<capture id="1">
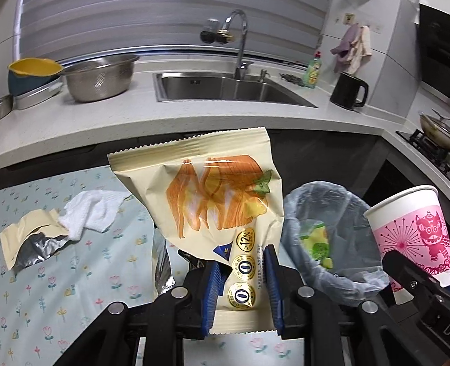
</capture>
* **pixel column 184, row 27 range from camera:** 0.801 m
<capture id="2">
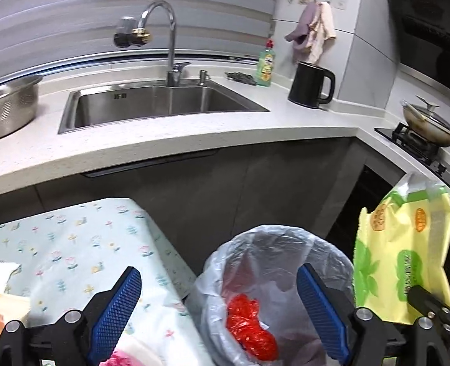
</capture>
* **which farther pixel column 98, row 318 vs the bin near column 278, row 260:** the bin near column 278, row 260
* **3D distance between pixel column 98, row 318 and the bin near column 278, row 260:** 0.367 m
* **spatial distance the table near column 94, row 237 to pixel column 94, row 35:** 0.825 m
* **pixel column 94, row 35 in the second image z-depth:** 0.681 m
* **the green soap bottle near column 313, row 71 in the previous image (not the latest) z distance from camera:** 0.964 m
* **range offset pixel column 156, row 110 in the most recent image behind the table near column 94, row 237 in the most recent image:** 0.568 m
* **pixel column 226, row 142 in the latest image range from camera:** 0.519 m
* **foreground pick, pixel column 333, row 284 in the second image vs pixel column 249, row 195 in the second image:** pixel column 333, row 284 in the second image
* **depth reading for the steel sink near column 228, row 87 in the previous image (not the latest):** 0.932 m
